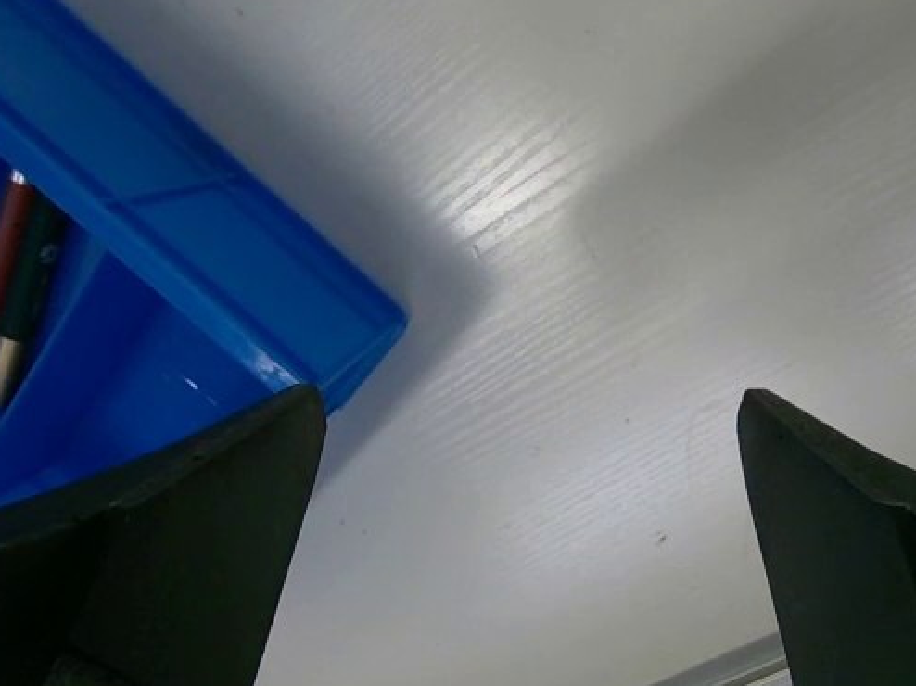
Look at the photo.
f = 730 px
### Estimate the distance from the fingertips to the blue tray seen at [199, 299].
approximately 11.2cm

